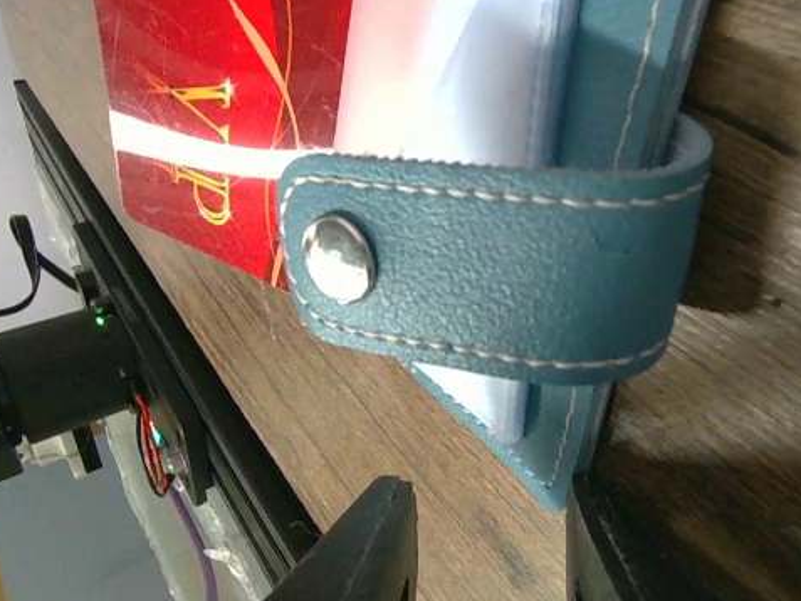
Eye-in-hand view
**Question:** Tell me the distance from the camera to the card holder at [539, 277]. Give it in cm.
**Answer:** 5.9cm

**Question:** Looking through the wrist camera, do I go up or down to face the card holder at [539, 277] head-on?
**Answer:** up

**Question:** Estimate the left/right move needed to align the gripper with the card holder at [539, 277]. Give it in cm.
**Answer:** right by 0.4cm

